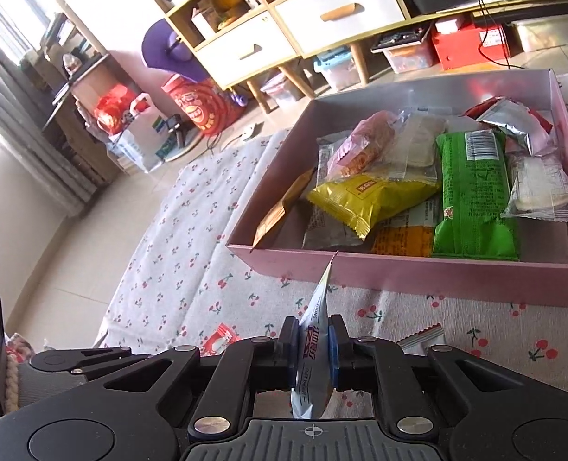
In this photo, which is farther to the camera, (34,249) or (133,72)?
(34,249)

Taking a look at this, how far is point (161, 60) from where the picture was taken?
1252 mm

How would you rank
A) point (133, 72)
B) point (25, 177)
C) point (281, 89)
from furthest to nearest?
point (25, 177), point (133, 72), point (281, 89)

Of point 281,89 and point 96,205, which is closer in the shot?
point 281,89

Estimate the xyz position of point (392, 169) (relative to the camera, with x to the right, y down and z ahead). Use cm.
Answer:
(7.7, -4.4, 23.7)

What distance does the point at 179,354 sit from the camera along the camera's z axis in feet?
0.286

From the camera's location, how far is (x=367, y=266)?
20.2 centimetres

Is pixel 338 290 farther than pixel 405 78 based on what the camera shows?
No

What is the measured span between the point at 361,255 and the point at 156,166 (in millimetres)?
1858

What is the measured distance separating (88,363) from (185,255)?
20.3 cm

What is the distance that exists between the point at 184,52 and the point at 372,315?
1.360 m

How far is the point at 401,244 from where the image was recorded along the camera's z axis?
22.1 centimetres

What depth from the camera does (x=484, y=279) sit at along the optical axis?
0.528 feet

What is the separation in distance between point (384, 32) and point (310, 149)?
80.6 cm

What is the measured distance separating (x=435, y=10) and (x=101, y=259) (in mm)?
1722

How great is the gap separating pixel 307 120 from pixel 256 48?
0.922 m

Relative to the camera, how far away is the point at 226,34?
1.074 m

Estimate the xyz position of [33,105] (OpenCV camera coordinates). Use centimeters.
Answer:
(-192.5, -94.9, 200.0)

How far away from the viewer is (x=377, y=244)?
0.229 meters

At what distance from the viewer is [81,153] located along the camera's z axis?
2148 millimetres

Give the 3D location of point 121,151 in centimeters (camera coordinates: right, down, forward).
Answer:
(-97.6, -47.1, 187.7)

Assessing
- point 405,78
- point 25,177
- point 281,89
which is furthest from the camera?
point 25,177

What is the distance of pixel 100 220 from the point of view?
1947 mm
